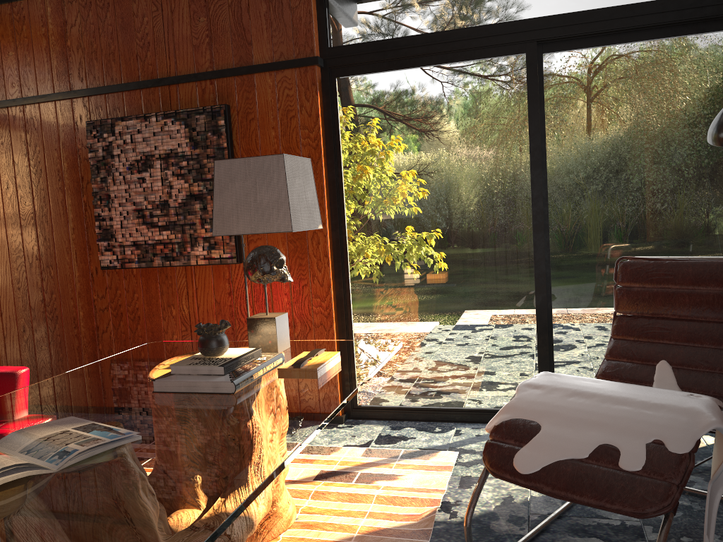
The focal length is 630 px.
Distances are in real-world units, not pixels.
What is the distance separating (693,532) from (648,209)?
59.9 inches

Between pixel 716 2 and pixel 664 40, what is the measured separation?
248mm

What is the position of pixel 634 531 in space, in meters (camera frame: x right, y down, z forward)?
(0.93, 0.89, 2.14)

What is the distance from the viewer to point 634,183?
9.96 ft

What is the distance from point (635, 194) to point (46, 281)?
3431 mm

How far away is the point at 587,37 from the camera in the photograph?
118 inches

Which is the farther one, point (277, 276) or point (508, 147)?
point (508, 147)

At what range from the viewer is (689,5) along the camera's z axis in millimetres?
2838

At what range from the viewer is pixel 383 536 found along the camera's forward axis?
221cm

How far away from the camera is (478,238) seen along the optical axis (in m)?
3.22

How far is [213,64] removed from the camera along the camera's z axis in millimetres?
3442

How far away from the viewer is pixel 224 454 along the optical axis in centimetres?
137

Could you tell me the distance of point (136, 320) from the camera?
12.3ft

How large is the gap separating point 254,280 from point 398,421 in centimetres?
144

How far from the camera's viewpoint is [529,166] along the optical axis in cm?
312

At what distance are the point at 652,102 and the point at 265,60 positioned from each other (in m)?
1.96

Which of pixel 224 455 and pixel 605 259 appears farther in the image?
pixel 605 259

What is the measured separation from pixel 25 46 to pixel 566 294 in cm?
344

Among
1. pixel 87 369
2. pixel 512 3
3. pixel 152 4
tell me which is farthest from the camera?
pixel 152 4

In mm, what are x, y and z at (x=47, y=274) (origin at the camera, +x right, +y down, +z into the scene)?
(-1951, 24, 3893)

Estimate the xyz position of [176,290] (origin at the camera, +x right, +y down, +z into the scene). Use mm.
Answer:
(-1082, 113, 3656)

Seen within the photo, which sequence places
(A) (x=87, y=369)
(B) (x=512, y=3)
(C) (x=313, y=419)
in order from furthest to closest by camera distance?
(B) (x=512, y=3) > (A) (x=87, y=369) > (C) (x=313, y=419)
